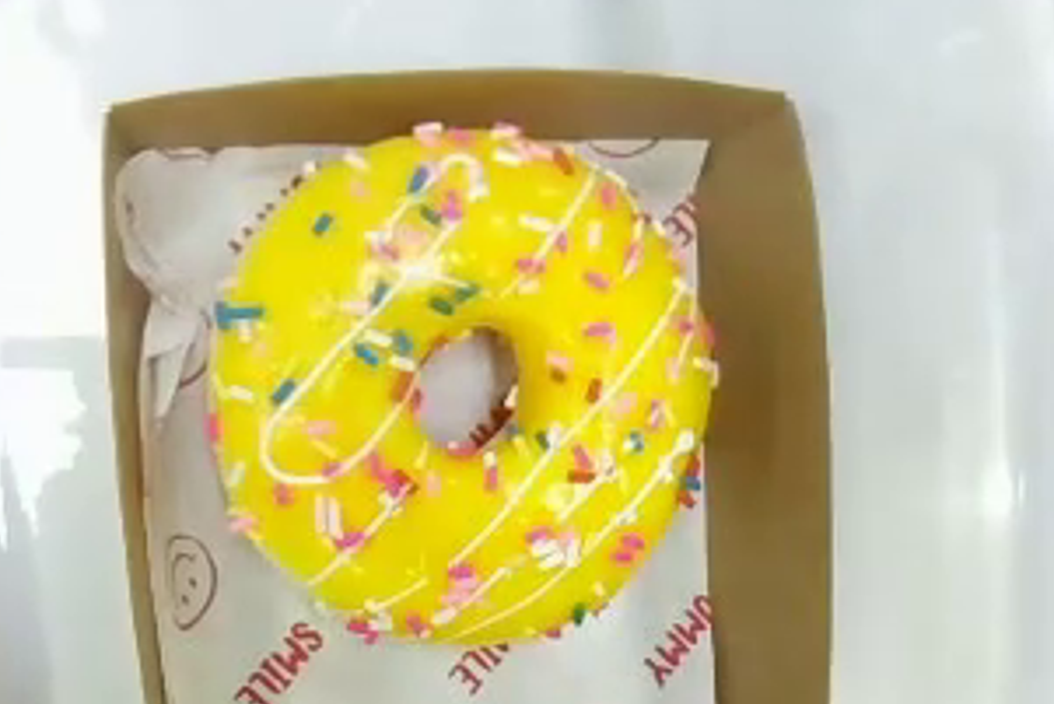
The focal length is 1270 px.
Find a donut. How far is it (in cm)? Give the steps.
Position in the image: (411, 243)
Endpoints: (452, 642), (472, 135)
Apparent span = √((472 - 452)² + (642 - 135)²) = 507 px
Real span ≈ 8.8 cm
Distance = focal length · real span / apparent span = 1270 · 8.8 / 507 = 22.0 cm
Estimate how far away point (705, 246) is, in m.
0.25
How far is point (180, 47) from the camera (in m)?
0.23
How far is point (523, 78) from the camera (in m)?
0.22
